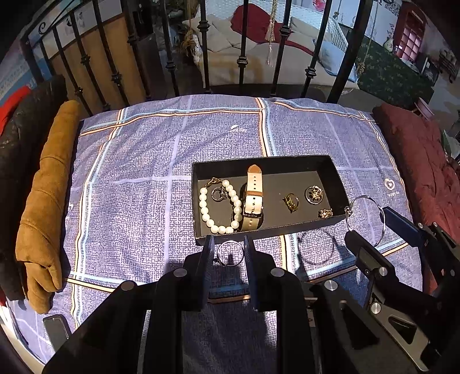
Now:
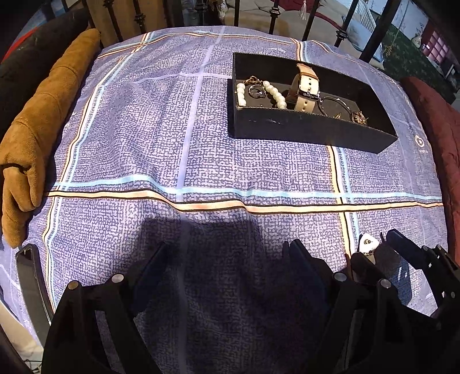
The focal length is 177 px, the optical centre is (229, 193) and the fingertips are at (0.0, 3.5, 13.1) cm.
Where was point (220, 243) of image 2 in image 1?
[197, 323]
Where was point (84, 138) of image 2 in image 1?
[86, 237]
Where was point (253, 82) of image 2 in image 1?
[214, 182]
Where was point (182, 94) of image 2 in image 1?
[157, 205]
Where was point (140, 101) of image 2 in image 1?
[124, 210]
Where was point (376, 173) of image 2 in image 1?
[329, 246]
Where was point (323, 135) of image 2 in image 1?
[275, 232]
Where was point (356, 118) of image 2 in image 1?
[315, 194]
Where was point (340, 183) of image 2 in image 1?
[289, 268]
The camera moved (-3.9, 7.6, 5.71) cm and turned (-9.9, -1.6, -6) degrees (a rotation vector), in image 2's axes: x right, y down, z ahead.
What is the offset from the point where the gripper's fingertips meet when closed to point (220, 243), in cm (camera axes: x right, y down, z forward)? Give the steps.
In image 1: (197, 323)
Lens distortion: too large to triangulate
Depth ≈ 12.4 cm
Right of the camera = (x - centre x) * depth / focal length = (220 - 229) * 12.4 / 177 = -0.6 cm
Down from the camera = (y - centre y) * depth / focal length = (243 - 193) * 12.4 / 177 = 3.5 cm
From the fingertips = (right, down, depth) - fingertips = (-0.6, 3.5, 12.4) - (0.0, 3.5, 13.1) = (-0.6, 0.0, -0.7) cm
Would closing now pinch that exact spot? yes
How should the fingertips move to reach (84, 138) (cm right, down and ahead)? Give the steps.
In image 1: (86, 237)
Lens distortion: too large to triangulate
Depth ≈ 15.4 cm
Right of the camera ≈ -17.8 cm
Down from the camera ≈ -6.7 cm
From the fingertips = (right, down, depth) - fingertips = (-17.8, -6.7, 15.4) - (0.0, 3.5, 13.1) = (-17.8, -10.2, 2.3) cm
Would closing now pinch that exact spot? no
